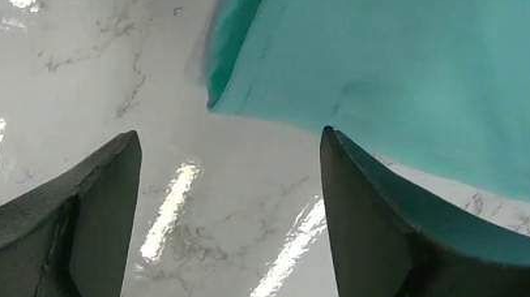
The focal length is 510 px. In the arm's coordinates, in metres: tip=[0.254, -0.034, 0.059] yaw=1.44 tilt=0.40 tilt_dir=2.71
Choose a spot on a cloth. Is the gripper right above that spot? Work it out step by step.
Cloth: at (432, 0)
Spot straight below the gripper: (212, 68)
Offset right in the image ≈ 0.082 m
Offset up in the image ≈ 0.023 m
Image right, in the arm's axes = (cos(yaw), sin(yaw)) = (cos(1.44), sin(1.44)) = (0.130, 0.991)
Image up, in the arm's axes = (-sin(yaw), cos(yaw)) = (-0.991, 0.130)
Move = offset right × image right + offset up × image up = 0.082 × (0.130, 0.991) + 0.023 × (-0.991, 0.130) = (-0.012, 0.084) m
Target = tip + move = (0.254, -0.034) + (-0.012, 0.084) = (0.242, 0.050) m
Length of the move = √((-0.012)² + 0.084²) = 0.085 m
Lined up (within 0.02 m)? 0.085 ≥ 0.02, so no
